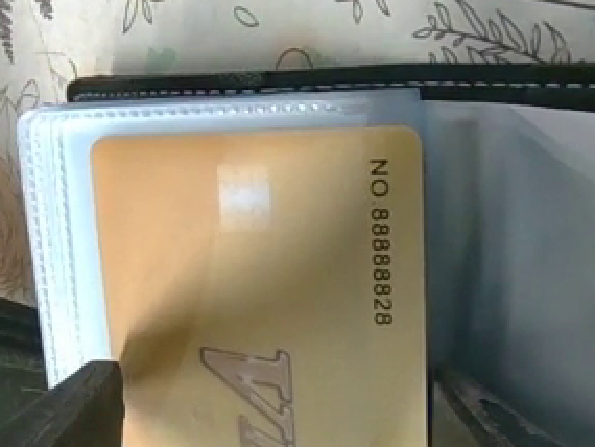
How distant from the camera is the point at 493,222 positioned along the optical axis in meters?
0.134

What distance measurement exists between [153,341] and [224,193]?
0.029 metres

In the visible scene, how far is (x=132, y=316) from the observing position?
0.149 m

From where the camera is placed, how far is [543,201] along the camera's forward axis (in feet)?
0.426

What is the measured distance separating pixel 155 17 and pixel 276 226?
6.4 centimetres

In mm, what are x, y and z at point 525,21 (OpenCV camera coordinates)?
(32, -29, 132)

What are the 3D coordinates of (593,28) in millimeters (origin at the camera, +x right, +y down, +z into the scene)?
(40, -26, 126)

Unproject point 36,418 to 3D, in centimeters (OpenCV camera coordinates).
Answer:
(-3.4, 2.5, 11.4)

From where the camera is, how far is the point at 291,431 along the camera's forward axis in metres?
0.143

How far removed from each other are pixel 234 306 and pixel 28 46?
0.331 ft

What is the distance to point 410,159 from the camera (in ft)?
0.425

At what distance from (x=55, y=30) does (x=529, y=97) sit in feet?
0.377

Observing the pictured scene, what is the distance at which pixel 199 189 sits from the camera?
14.1cm

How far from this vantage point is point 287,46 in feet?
0.527

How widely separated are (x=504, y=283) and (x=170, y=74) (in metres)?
0.082

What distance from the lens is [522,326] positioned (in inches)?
5.31

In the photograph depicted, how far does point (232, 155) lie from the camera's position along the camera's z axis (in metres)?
0.138

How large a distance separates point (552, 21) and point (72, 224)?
81 mm
